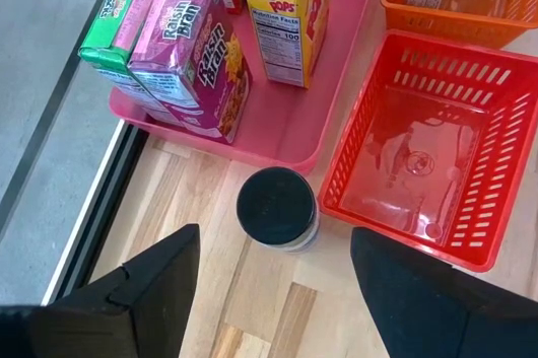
Along the approach direction, how far is the dark-lidded jar at column 276, row 208 past the fingertips (m)? Answer: 0.071 m or so.
Along the approach direction, how far is the red basket at column 487, row 159 past the fingertips (m)? Answer: 0.141 m or so.
Is the red basket at column 487, row 159 to your left, gripper-wise? Answer yes or no. Answer: no
does the gripper's pointing line pass within 0.01 m of the dark-lidded jar at column 276, row 208
Answer yes or no. Answer: no
